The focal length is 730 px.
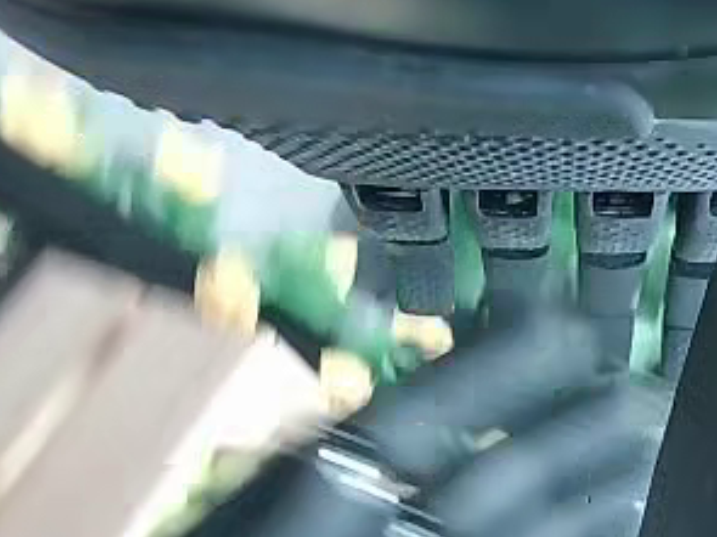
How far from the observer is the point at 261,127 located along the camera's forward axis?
0.245ft

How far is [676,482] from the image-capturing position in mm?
70

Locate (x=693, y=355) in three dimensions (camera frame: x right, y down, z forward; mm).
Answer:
(33, 8, 68)

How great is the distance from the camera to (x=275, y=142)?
3.68 inches

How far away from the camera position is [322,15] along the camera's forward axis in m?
0.058

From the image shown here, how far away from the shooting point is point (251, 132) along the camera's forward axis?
0.259ft

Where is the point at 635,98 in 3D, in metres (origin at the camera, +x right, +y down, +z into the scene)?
(0.022, -0.014, 0.059)

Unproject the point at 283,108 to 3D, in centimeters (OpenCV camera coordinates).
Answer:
(-0.5, -1.2, 6.6)

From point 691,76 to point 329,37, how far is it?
2.7 centimetres

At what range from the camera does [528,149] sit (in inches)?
3.56

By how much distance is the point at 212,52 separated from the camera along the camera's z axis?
6.3 cm

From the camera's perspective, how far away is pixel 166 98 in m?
0.067

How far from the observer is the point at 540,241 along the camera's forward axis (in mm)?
131
